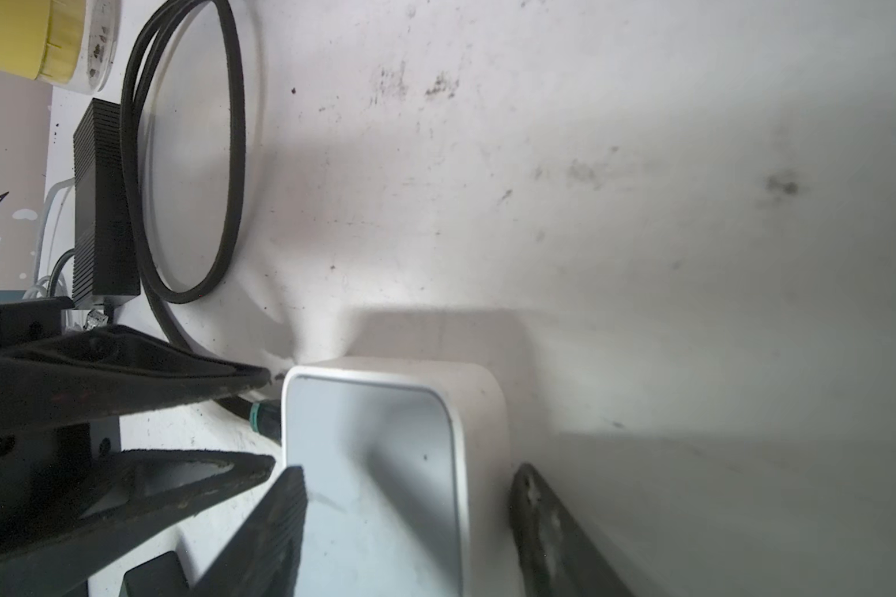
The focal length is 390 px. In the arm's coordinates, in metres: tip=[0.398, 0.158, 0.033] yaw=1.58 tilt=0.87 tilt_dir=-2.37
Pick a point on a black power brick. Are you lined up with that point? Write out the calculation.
Black power brick: at (106, 271)
Where the gripper would land, going straight down: (407, 486)
Gap right in the picture ≈ -0.269 m
Gap up in the picture ≈ 0.068 m
Picture right, in the arm's axes = (cos(yaw), sin(yaw)) = (cos(1.58), sin(1.58)) = (-0.009, 1.000)
Picture up, in the arm's axes = (-sin(yaw), cos(yaw)) = (-1.000, -0.009)
Move = gap right × picture right + gap up × picture up = -0.269 × (-0.009, 1.000) + 0.068 × (-1.000, -0.009) = (-0.066, -0.270) m
New position = tip + move = (0.398, 0.158) + (-0.066, -0.270) = (0.332, -0.112) m
Length of the move = √((-0.066)² + (-0.270)²) = 0.278 m
Lined up (within 0.02 m)? 0.278 ≥ 0.02, so no
